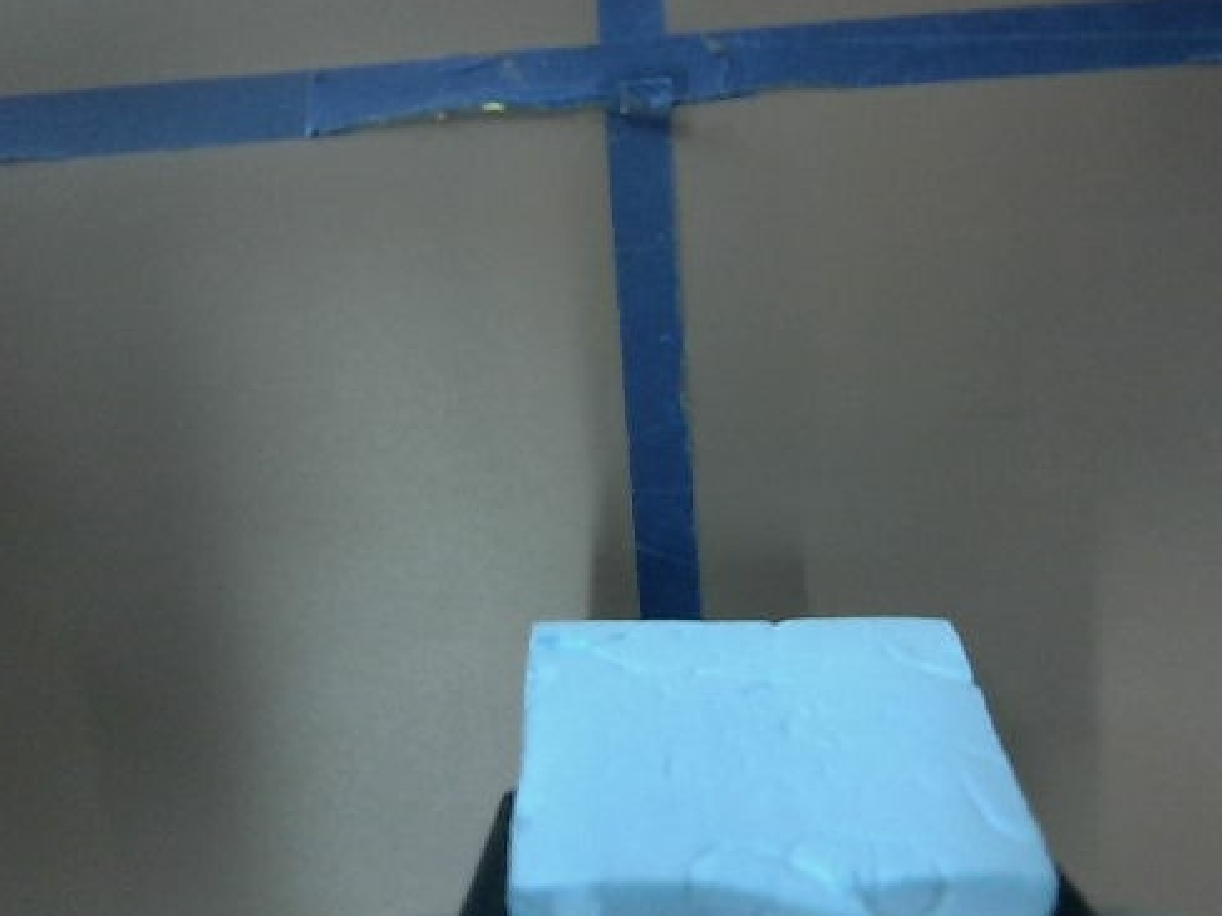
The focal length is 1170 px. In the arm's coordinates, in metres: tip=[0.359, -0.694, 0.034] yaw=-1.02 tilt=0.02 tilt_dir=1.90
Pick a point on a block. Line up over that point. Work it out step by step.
Block: at (774, 831)
Spot straight below the gripper: (750, 849)
Gap right in the image ≈ 0.001 m
Gap up in the image ≈ 0.017 m
Image right, in the arm's axes = (cos(yaw), sin(yaw)) = (cos(-1.02), sin(-1.02)) = (0.523, -0.852)
Image up, in the arm's axes = (-sin(yaw), cos(yaw)) = (0.852, 0.523)
Move = gap right * image right + gap up * image up = 0.001 * (0.523, -0.852) + 0.017 * (0.852, 0.523) = (0.015, 0.008) m
Goal = tip + move = (0.359, -0.694) + (0.015, 0.008) = (0.374, -0.686) m
Length of the move = sqrt(0.015^2 + 0.008^2) = 0.017 m
Already lined up (within 0.02 m)? 0.017 < 0.02, so yes
